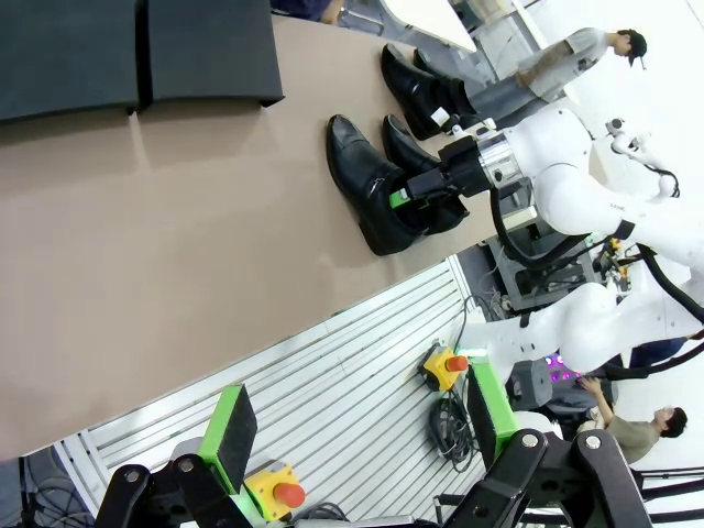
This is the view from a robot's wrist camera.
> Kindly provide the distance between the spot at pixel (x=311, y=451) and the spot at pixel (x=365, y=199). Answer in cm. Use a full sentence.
The distance of the spot at pixel (x=311, y=451) from the spot at pixel (x=365, y=199) is about 45.7 cm.
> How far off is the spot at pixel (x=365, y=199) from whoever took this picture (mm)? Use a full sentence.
From the viewpoint of this photo, the spot at pixel (x=365, y=199) is 653 mm away.
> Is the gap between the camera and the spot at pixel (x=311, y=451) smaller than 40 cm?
no
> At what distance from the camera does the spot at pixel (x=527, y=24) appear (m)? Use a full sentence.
The spot at pixel (x=527, y=24) sits 3.226 m from the camera.
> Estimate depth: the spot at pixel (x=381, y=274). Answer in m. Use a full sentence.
The camera is separated from the spot at pixel (x=381, y=274) by 0.704 m.
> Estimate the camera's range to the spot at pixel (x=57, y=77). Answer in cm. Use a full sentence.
The distance between the lens and the spot at pixel (x=57, y=77) is 32.5 cm.
